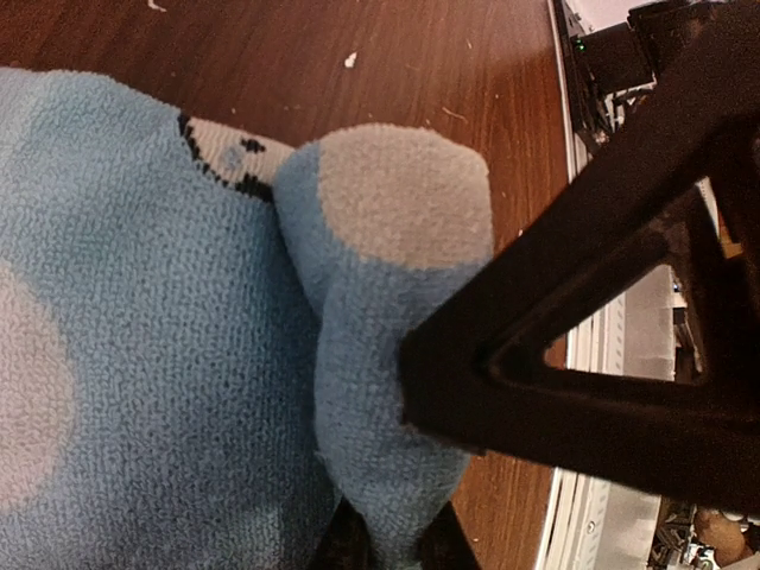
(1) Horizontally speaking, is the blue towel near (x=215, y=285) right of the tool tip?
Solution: No
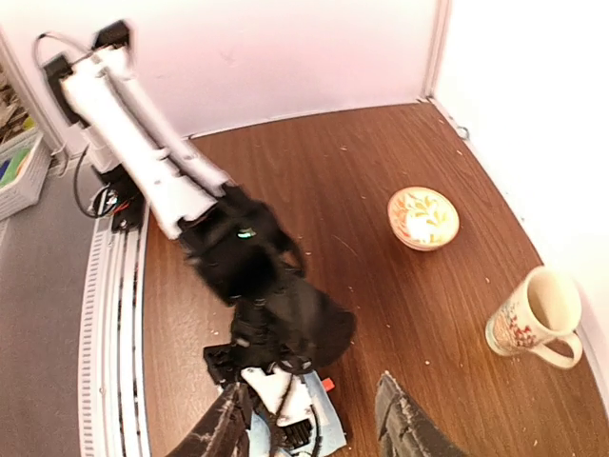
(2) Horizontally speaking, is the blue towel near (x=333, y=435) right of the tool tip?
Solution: Yes
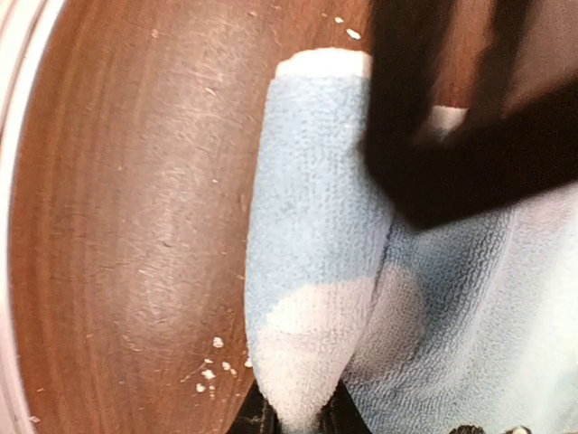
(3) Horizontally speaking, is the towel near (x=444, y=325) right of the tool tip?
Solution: Yes
